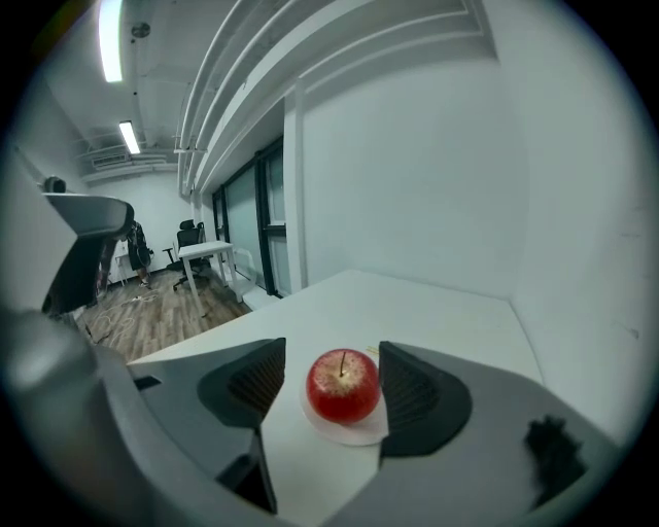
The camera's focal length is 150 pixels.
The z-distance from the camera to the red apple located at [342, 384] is 12.7 cm.
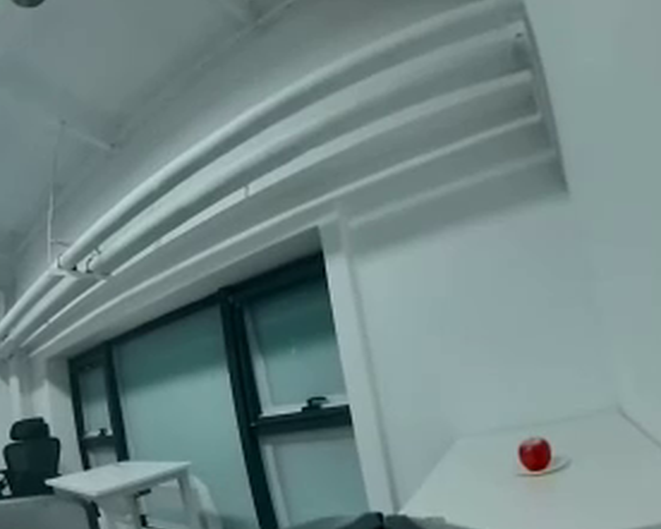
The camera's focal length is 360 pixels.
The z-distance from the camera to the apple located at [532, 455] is 66.6 cm.
